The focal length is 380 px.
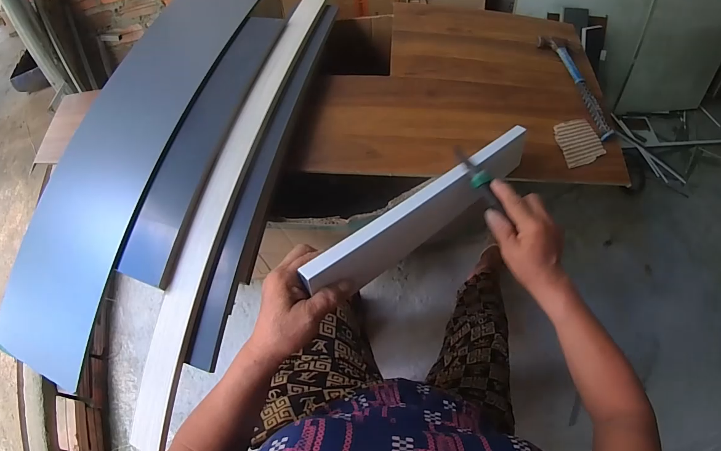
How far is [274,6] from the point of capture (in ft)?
3.324

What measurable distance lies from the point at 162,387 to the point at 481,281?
2.686 feet

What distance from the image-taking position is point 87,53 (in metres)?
1.068

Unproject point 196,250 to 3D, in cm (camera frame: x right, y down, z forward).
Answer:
(-22.4, 4.0, 48.6)

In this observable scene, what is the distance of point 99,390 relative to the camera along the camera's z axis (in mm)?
930

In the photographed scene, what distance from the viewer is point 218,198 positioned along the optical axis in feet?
1.679

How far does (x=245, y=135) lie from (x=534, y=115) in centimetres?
51.4

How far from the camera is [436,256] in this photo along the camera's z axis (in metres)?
1.146

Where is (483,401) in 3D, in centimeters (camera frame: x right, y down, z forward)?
(18.2, 27.9, 52.2)

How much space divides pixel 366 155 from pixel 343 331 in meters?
0.285

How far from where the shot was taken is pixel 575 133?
61.1cm

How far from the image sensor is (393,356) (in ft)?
3.372

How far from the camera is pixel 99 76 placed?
114.3cm

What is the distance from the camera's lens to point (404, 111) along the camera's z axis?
2.114 feet

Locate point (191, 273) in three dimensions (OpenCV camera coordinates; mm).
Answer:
(-228, 71, 475)

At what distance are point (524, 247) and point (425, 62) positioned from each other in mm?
454
